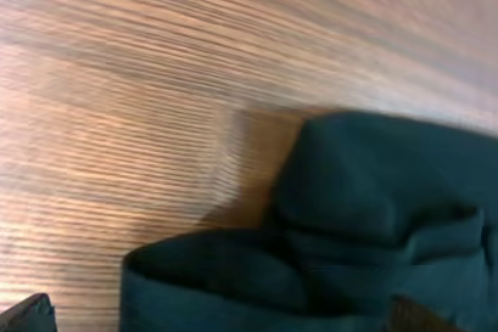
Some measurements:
how far forward must the claw go to be level with the cloth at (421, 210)
[a] 102 mm
[b] 215 mm
Answer:
[a] 102 mm
How much do the fingers need to go left or right to get in line with the cloth?
[a] 102 mm to the right
[b] 102 mm to the left
Answer:
[a] 102 mm to the right
